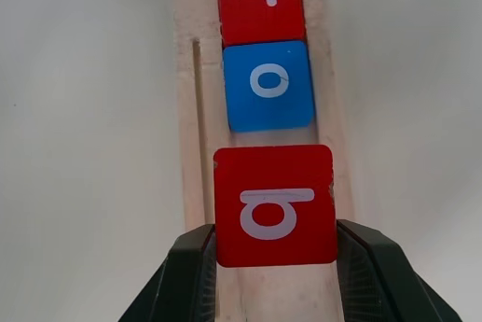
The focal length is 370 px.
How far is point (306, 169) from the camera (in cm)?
9.8
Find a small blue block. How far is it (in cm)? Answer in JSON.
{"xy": [268, 75], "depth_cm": 13.2}
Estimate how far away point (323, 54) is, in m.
0.139
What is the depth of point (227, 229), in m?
0.096
